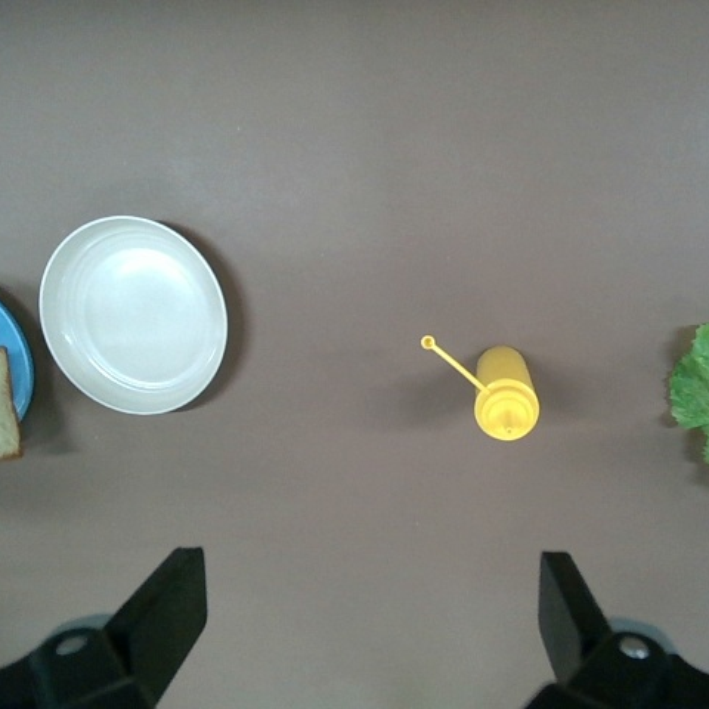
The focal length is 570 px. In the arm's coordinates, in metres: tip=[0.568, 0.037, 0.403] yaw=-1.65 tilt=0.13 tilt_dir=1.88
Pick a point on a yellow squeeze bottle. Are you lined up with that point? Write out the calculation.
Yellow squeeze bottle: pixel (505, 405)
Spot straight below the gripper: (451, 349)
Offset right in the image ≈ 0.048 m
Offset up in the image ≈ -0.018 m
Image right, in the arm's axes = (cos(yaw), sin(yaw)) = (cos(-1.65), sin(-1.65)) = (-0.079, -0.997)
Image up, in the arm's axes = (-sin(yaw), cos(yaw)) = (0.997, -0.079)
Move = offset right × image right + offset up × image up = 0.048 × (-0.079, -0.997) + (-0.018) × (0.997, -0.079) = (-0.022, -0.046) m
Goal = tip + move = (0.568, 0.037) + (-0.022, -0.046) = (0.546, -0.009) m
Length of the move = √((-0.022)² + (-0.046)²) = 0.051 m
Lined up (within 0.02 m)? 0.051 ≥ 0.02, so no
